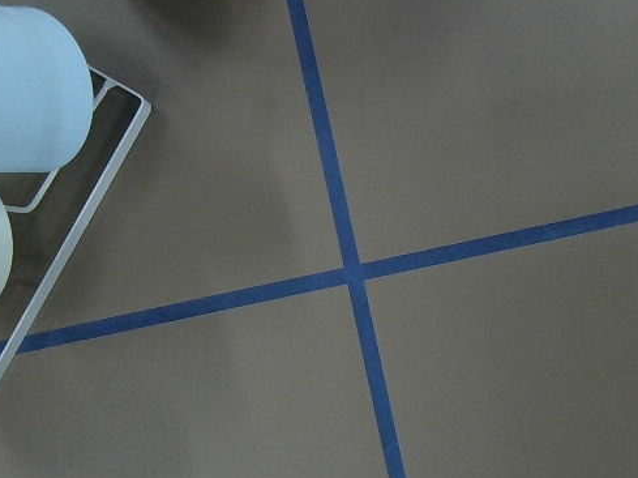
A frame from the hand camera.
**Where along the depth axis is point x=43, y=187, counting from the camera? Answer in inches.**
14.3 inches

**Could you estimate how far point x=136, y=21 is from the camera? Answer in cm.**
37.6 centimeters

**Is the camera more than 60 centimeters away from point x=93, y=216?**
no

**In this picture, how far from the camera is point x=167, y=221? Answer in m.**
0.369 meters

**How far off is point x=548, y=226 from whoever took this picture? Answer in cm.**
35.7 centimeters

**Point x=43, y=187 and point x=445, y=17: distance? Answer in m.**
0.259 meters

